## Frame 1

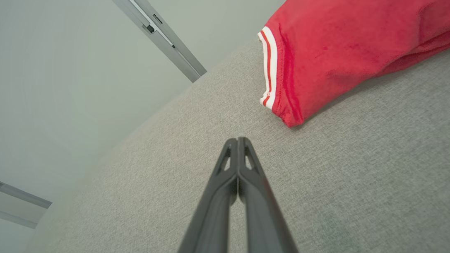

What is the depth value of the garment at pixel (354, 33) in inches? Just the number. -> 6.9
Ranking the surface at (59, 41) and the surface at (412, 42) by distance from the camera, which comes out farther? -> surface at (59, 41)
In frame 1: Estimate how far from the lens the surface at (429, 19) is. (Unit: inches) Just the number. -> 5.8
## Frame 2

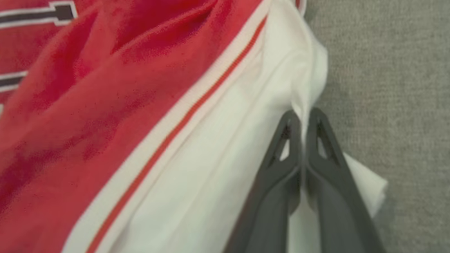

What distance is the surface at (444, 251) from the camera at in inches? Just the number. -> 3.7
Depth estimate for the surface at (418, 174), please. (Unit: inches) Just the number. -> 4.0
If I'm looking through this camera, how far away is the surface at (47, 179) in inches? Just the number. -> 5.8
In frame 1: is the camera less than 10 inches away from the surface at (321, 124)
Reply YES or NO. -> YES.
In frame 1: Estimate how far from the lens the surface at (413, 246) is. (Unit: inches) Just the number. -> 4.5
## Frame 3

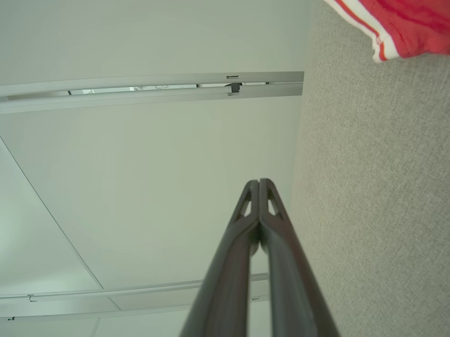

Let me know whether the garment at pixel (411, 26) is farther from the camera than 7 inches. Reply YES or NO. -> NO.
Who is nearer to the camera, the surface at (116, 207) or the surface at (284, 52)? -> surface at (284, 52)
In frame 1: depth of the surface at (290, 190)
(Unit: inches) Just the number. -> 6.8
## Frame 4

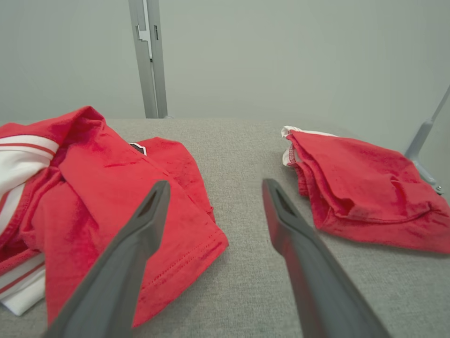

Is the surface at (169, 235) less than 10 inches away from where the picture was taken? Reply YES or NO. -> YES.
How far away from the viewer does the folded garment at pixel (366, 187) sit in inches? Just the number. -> 9.3
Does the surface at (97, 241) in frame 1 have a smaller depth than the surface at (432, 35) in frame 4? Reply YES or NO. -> YES.
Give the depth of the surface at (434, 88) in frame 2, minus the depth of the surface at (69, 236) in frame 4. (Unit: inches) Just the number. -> -1.5
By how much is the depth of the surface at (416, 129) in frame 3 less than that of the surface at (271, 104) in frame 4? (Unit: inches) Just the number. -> 25.6
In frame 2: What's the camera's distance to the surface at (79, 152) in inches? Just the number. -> 5.7
